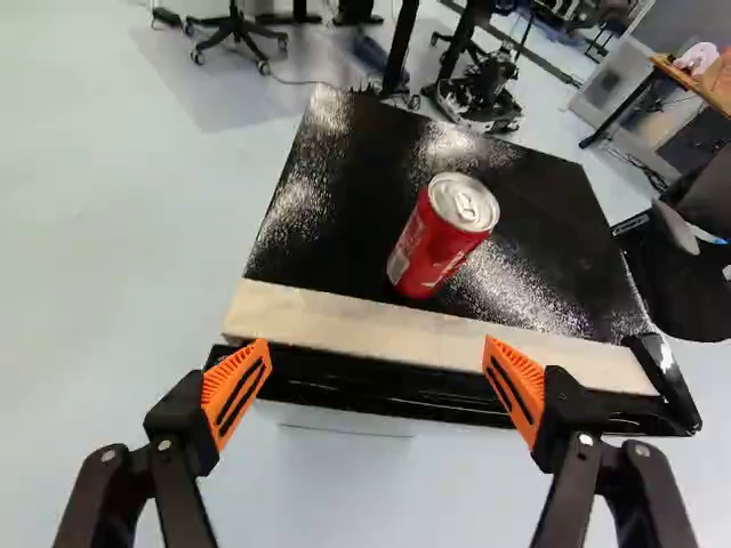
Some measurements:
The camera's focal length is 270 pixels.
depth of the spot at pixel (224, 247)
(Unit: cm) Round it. 111
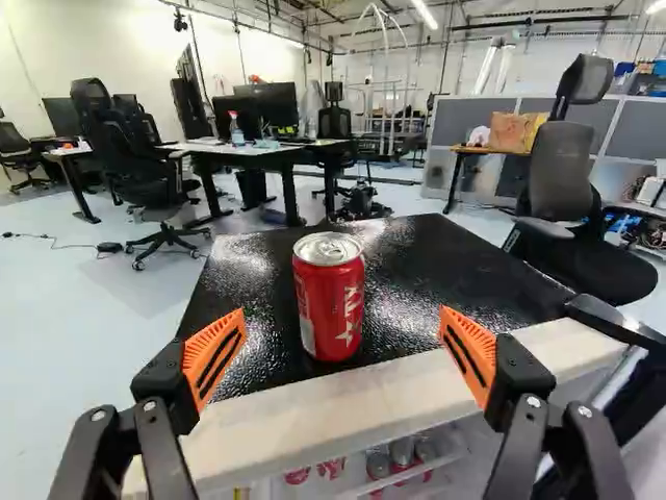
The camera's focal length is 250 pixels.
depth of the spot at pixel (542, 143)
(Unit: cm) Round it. 109
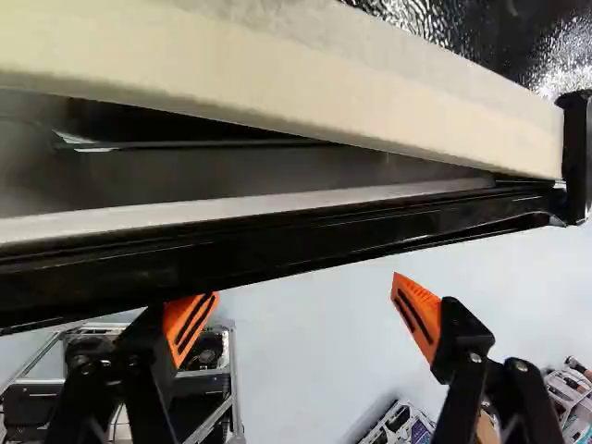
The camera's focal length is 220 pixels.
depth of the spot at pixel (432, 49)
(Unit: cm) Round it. 11
